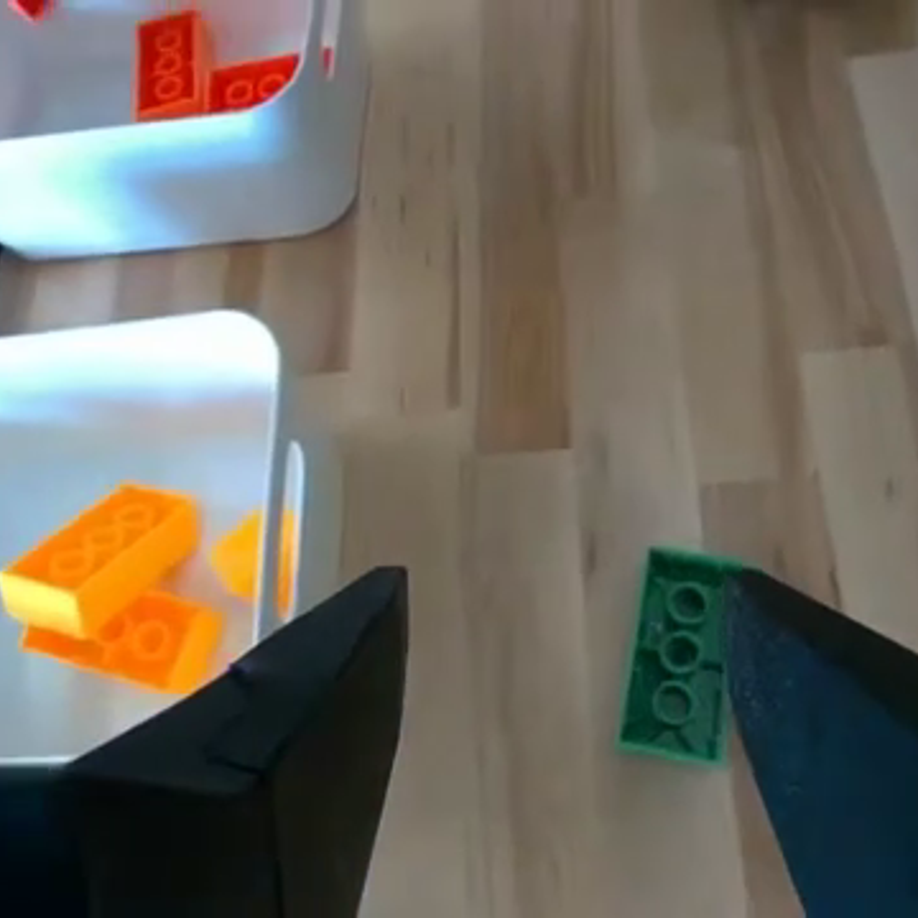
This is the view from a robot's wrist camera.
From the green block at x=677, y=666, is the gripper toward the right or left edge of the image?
left
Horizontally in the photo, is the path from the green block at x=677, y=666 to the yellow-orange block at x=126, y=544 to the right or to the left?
left
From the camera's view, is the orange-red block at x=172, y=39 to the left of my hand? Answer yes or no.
yes
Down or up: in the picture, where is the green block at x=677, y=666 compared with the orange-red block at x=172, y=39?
down
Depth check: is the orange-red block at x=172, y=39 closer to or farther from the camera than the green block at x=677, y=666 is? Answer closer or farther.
farther
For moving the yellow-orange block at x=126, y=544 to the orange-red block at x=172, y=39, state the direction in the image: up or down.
up
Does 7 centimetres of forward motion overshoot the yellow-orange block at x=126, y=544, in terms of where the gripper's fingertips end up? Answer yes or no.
no
